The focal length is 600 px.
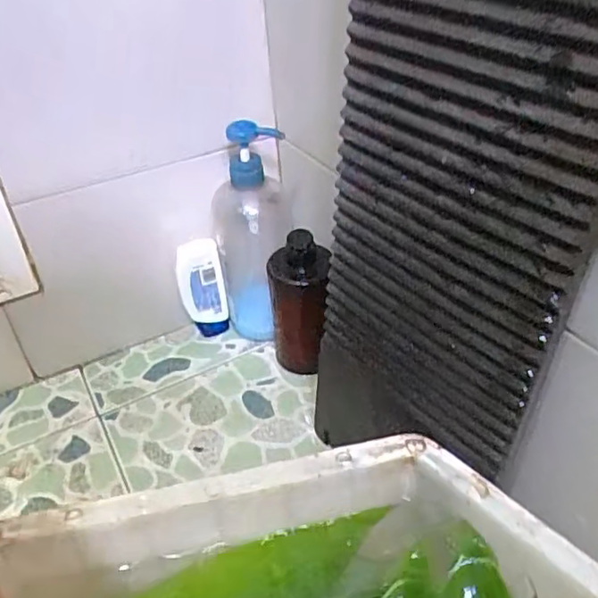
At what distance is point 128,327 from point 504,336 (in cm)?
51.8

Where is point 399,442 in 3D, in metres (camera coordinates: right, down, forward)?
(0.077, 0.109, 0.460)

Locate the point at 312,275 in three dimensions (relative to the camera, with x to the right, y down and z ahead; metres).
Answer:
(0.014, -0.023, 0.600)

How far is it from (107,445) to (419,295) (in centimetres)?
38.3

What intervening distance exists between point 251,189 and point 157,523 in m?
0.34

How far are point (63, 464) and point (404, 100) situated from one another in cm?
48.5

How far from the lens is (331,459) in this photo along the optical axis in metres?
0.45

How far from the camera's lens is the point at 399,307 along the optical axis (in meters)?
0.44

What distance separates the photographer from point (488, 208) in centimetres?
35.0

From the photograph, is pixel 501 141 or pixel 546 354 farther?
pixel 546 354

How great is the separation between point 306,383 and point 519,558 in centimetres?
31.9

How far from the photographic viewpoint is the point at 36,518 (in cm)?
42.3

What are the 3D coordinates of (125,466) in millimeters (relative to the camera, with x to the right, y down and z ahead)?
(-174, 168, 606)

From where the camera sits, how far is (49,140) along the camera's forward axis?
0.84 m

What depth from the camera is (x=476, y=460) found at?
1.449 feet

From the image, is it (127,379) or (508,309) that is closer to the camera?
(508,309)

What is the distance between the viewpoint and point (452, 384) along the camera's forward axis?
1.425 ft

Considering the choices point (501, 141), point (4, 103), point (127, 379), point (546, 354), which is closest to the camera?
point (501, 141)

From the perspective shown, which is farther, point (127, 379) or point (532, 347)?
point (127, 379)

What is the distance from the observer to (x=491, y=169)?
1.122 ft

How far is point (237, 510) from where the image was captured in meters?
0.44

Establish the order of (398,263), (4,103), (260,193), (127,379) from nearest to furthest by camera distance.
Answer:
(398,263)
(260,193)
(127,379)
(4,103)

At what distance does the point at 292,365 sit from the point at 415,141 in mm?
366
